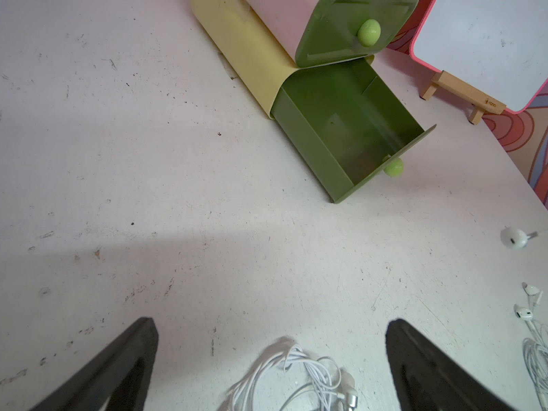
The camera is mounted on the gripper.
What distance is point (473,315) from the camera at?
[A] 284 millimetres
[B] 423 millimetres
=> [A] 284 millimetres
Between point (373,268) and point (340,331), what's the distance?
[A] 174 millimetres
[B] 81 millimetres
=> [B] 81 millimetres
Checking: how far is point (373,268) from my camera right now?
[A] 1141 millimetres
[B] 546 millimetres
[C] 261 millimetres
=> [C] 261 millimetres
Who's closer to the camera, point (347,218) or point (191,346)?
[A] point (191,346)
[B] point (347,218)
=> [A] point (191,346)
In this picture, how far from the camera is point (340,331)?
[A] 104 millimetres
[B] 24 millimetres
[C] 216 millimetres
[D] 50 millimetres
=> [C] 216 millimetres
From the camera's point of view, is point (262,133) or point (267,272) farther away?
[A] point (262,133)
[B] point (267,272)
=> [A] point (262,133)
What's the as-the-crow-flies distance from point (191,346) to point (473,315)?
[A] 151 millimetres
[B] 331 millimetres
=> [B] 331 millimetres
